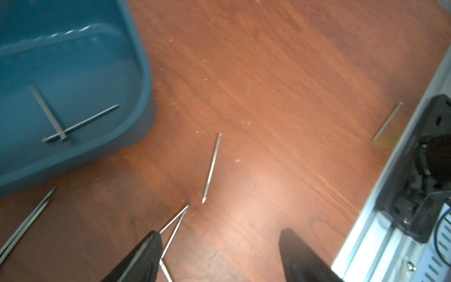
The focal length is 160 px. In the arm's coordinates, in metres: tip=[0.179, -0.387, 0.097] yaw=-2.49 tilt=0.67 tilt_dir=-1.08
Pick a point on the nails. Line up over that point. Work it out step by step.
Nails: at (212, 168)
Spot straight below the gripper: (213, 206)
Error right in the image ≈ -0.002 m
Error up in the image ≈ 0.040 m
Image right, in the arm's axes = (cos(yaw), sin(yaw)) = (cos(-2.49), sin(-2.49)) = (-0.795, -0.606)
Image up, in the arm's axes = (-sin(yaw), cos(yaw)) = (0.606, -0.795)
Move = error right * image right + error up * image up = -0.002 * (-0.795, -0.606) + 0.040 * (0.606, -0.795) = (0.026, -0.031) m
Target = tip + move = (0.179, -0.387) + (0.026, -0.031) = (0.205, -0.418) m
Distance to move = sqrt(0.026^2 + (-0.031)^2) = 0.040 m
Lined up already (within 0.02 m)? 0.040 >= 0.02, so no
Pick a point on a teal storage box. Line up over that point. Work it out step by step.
Teal storage box: at (144, 73)
Spot straight below the gripper: (213, 206)
Error right in the image ≈ -0.059 m
Error up in the image ≈ 0.105 m
Image right, in the arm's axes = (cos(yaw), sin(yaw)) = (cos(-2.49), sin(-2.49)) = (-0.795, -0.606)
Image up, in the arm's axes = (-sin(yaw), cos(yaw)) = (0.606, -0.795)
Move = error right * image right + error up * image up = -0.059 * (-0.795, -0.606) + 0.105 * (0.606, -0.795) = (0.111, -0.048) m
Target = tip + move = (0.179, -0.387) + (0.111, -0.048) = (0.290, -0.435) m
Distance to move = sqrt(0.111^2 + (-0.048)^2) = 0.121 m
Lined up already (within 0.02 m)? 0.121 >= 0.02, so no
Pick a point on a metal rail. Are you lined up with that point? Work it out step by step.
Metal rail: at (360, 246)
Spot straight below the gripper: (213, 206)
Error right in the image ≈ 0.184 m
Error up in the image ≈ -0.049 m
Image right, in the arm's axes = (cos(yaw), sin(yaw)) = (cos(-2.49), sin(-2.49)) = (-0.795, -0.606)
Image up, in the arm's axes = (-sin(yaw), cos(yaw)) = (0.606, -0.795)
Move = error right * image right + error up * image up = 0.184 * (-0.795, -0.606) + (-0.049) * (0.606, -0.795) = (-0.176, -0.073) m
Target = tip + move = (0.179, -0.387) + (-0.176, -0.073) = (0.003, -0.460) m
Distance to move = sqrt((-0.176)^2 + (-0.073)^2) = 0.191 m
Lined up (within 0.02 m)? 0.191 >= 0.02, so no
